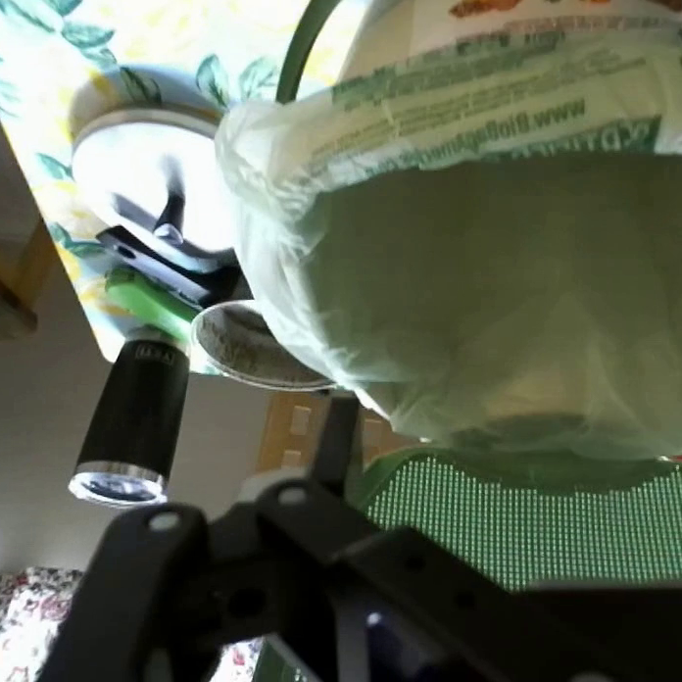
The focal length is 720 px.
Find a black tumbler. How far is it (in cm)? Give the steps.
Location: (120, 477)
Opposite edges: (96, 407), (178, 435)
Apparent size = √((178 - 96)² + (435 - 407)²) = 87 px
True size ≈ 8.1 cm
Depth = focal length × true size / apparent size = 720 × 8.1 / 87 = 67.0 cm
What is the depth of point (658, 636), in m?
0.087
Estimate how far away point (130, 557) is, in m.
0.100
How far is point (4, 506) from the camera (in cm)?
143.3
